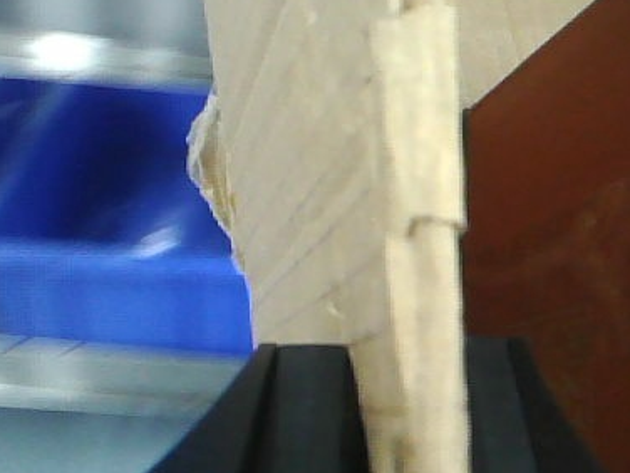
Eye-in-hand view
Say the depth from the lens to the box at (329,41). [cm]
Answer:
10.6 centimetres.
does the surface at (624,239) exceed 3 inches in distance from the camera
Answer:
Yep.
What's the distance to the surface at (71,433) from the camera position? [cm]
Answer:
121.4 centimetres.
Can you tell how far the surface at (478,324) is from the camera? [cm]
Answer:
28.5 centimetres.
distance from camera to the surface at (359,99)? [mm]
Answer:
94 millimetres.
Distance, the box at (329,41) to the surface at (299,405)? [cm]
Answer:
4.5 centimetres.
